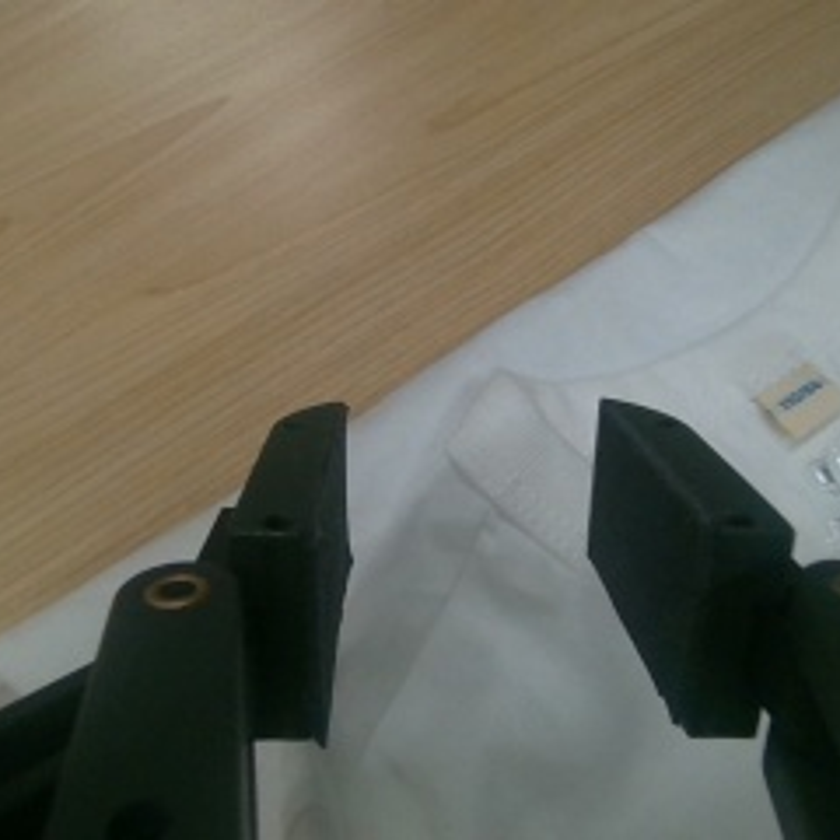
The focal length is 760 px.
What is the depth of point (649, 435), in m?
0.091
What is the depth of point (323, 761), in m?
0.128
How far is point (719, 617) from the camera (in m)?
0.074
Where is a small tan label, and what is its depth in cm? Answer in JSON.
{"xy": [803, 400], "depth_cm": 15.7}
